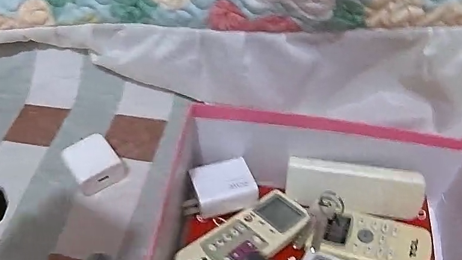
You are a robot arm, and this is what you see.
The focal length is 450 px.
If the robot picked up the cream remote at <266, 227>, it would carry it to the white plug-in charger at <89, 159> by moving it to the left in the frame.
Looking at the image, the white plug-in charger at <89, 159> is positioned relative to the cream remote at <266, 227> in this vertical direction: up.
